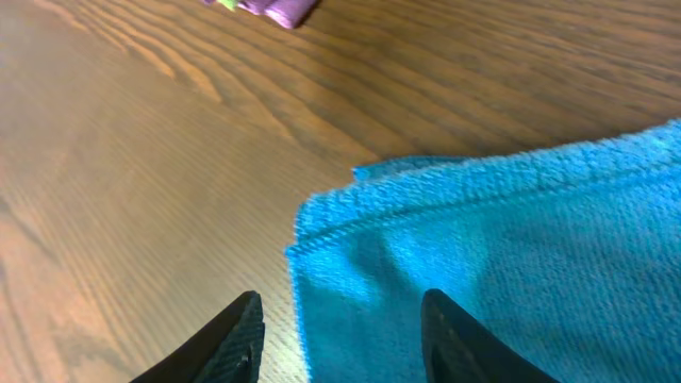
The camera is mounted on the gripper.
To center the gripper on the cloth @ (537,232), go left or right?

right

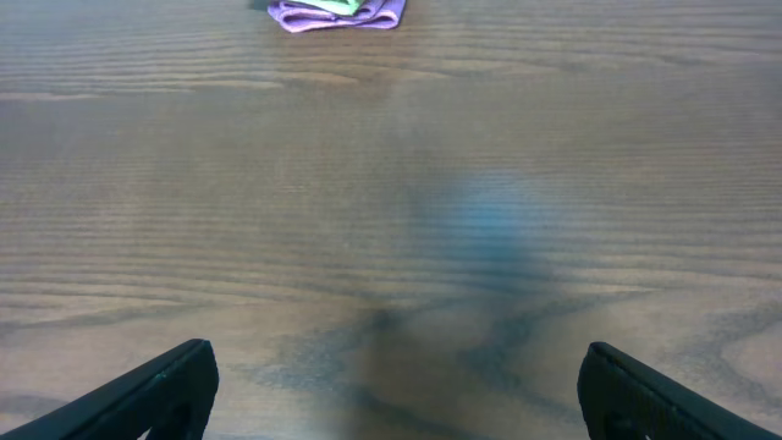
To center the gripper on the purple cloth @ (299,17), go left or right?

left

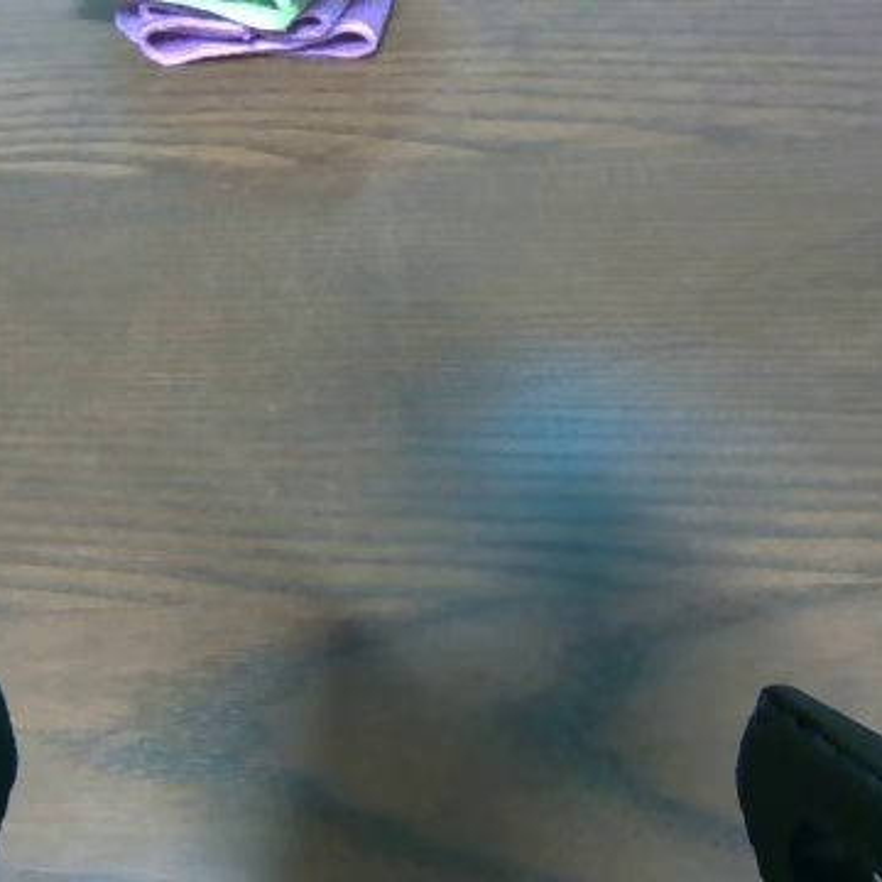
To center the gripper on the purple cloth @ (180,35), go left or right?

left

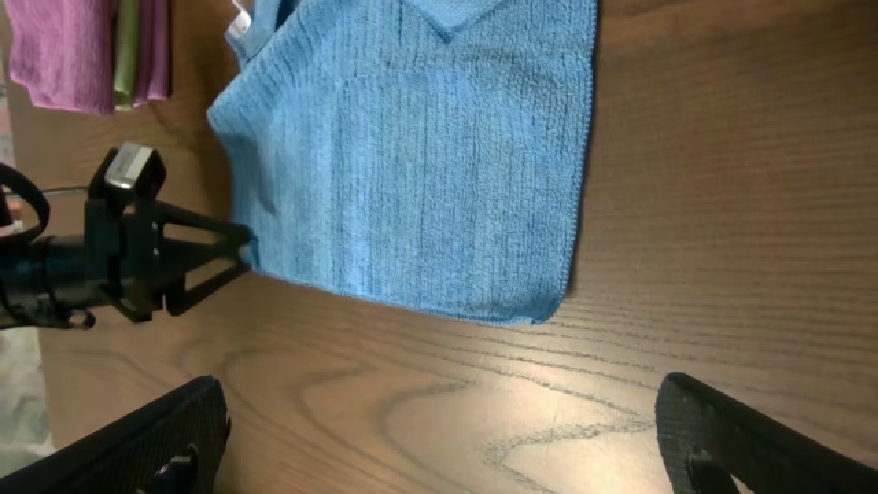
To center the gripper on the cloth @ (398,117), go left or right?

left

